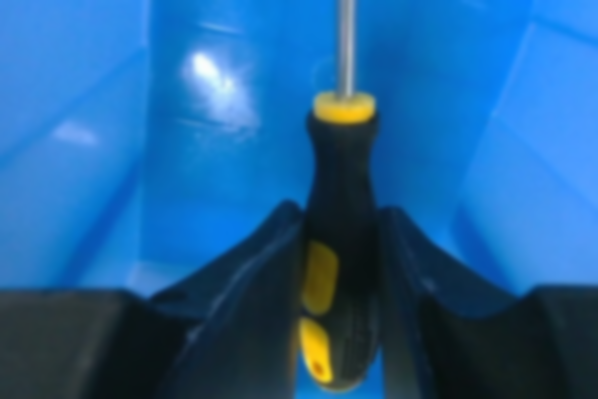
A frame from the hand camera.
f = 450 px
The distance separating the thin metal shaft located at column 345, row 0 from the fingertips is 7 cm.
